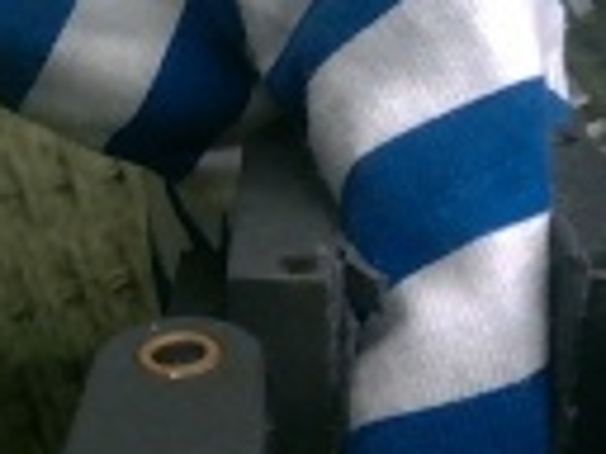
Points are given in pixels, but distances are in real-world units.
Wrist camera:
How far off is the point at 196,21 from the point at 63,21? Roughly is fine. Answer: Roughly 13 millimeters.
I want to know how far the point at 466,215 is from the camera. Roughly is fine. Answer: Approximately 84 millimeters.
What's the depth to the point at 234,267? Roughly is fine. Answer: It's 81 millimeters away.
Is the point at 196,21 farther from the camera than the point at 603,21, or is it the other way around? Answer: The point at 603,21, by depth.
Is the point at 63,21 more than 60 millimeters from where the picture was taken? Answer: Yes.
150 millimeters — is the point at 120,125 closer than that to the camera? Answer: Yes.
